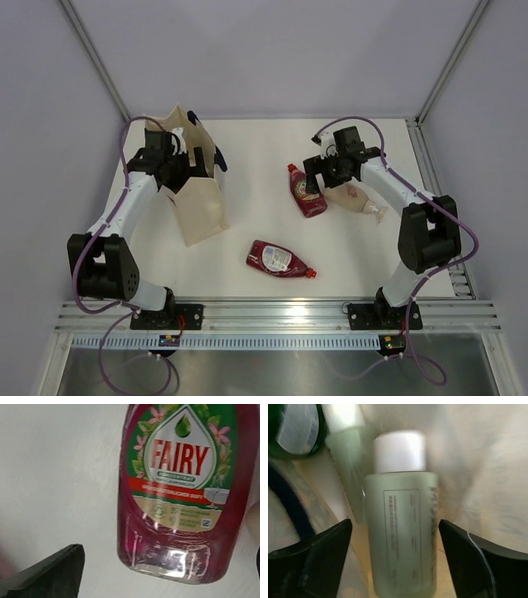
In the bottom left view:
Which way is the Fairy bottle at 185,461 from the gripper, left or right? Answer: Right.
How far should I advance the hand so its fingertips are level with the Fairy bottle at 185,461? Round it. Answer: Approx. 6 centimetres.
